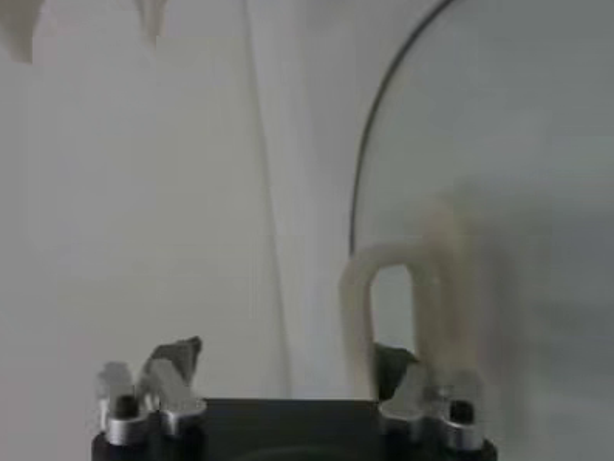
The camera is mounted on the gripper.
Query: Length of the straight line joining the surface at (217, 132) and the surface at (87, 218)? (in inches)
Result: 6.3 in
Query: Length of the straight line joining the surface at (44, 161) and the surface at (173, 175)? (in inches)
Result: 5.1 in
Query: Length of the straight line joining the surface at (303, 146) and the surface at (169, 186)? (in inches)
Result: 6.6 in
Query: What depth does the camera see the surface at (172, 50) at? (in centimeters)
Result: 51.8 cm
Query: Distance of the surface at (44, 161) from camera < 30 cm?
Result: No
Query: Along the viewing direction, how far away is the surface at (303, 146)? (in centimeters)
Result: 42.7 cm
